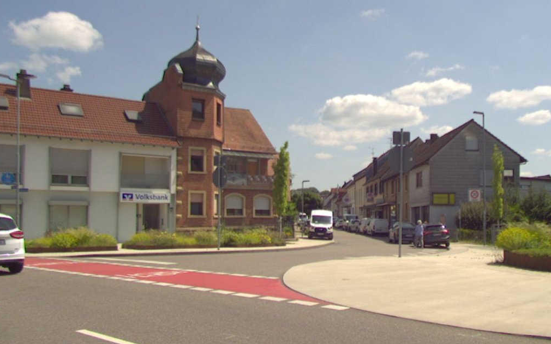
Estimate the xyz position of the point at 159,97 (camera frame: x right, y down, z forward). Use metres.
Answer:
(-7.98, -5.01, 38.94)

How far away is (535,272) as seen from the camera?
1136 cm

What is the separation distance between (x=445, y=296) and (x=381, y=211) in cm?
5782

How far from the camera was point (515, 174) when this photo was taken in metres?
43.9

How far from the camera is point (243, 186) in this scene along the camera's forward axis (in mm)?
39432

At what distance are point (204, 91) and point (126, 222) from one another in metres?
9.61

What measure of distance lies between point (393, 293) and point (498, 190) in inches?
1197

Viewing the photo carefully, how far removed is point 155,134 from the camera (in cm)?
3564

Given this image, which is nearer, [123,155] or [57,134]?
[57,134]

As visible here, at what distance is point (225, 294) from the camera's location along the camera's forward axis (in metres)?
10.1

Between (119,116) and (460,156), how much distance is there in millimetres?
26578

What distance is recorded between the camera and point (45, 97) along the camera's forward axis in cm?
3563

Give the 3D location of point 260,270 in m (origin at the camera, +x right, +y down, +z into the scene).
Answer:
(-0.40, 2.69, 15.22)

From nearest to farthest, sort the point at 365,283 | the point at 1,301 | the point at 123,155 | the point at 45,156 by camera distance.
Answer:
the point at 1,301
the point at 365,283
the point at 45,156
the point at 123,155

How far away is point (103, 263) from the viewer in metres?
18.9

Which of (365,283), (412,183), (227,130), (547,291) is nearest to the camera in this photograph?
(547,291)

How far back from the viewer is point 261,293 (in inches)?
398

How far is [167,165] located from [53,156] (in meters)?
6.77

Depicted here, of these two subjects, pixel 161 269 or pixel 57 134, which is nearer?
pixel 161 269

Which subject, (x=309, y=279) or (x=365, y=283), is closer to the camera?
(x=365, y=283)

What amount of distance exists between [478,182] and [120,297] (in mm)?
39120

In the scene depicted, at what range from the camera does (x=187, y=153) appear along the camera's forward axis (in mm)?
35949

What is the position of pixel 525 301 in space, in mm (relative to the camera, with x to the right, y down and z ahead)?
(4037, 2035, 8433)
